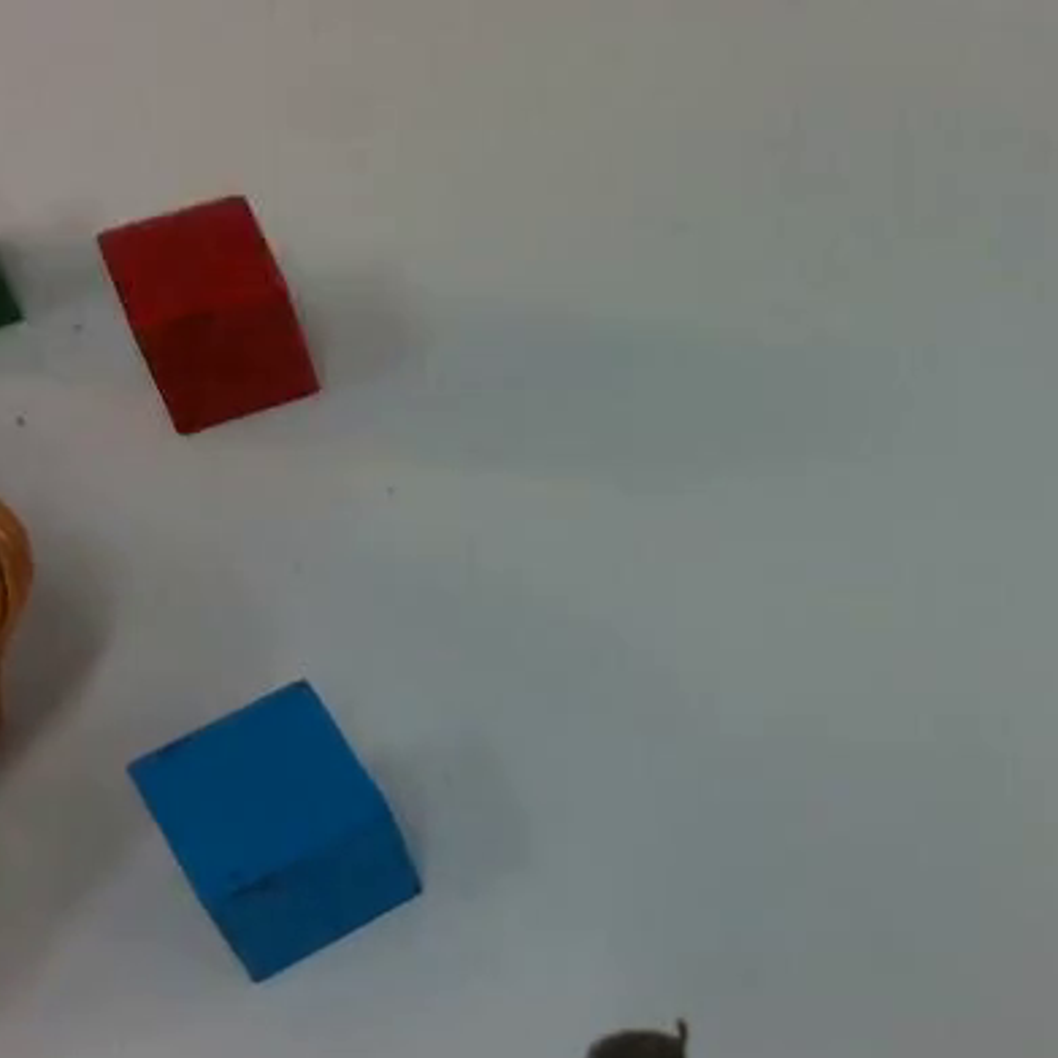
Q1. For moving the blue cube @ 280,826 to the red cube @ 196,271, state the direction in the image: up or down.
A1. up

Q2. Would the robot find the blue cube @ 280,826 narrow enough for its fingers, which open to 2 centimetres?
A2. No.

Q3. Please say which way the blue cube @ 280,826 must be moved horizontally for it to be centred in this photo.
A3. right

Q4. which way should the red cube @ 196,271 move sideways to be horizontally centered in the image? one word please.
A4. right

